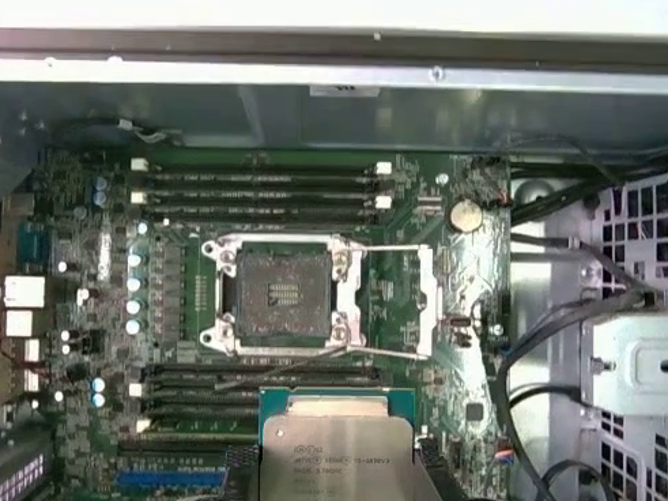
Operator: Estimate how far from the lens the point at (246, 434) is.
Robot: 333 mm.
Operator: Tell me the distance between the camera and the point at (403, 149).
Robot: 341 mm.
Operator: In this picture, how far from the camera is the point at (91, 497)?
Robot: 320 mm.
Operator: Are the camera and the point at (184, 470) more than 600 mm apart?
Robot: No.
Operator: Is the gap between the camera and the point at (310, 179) smaller than 230 mm?
Robot: No.
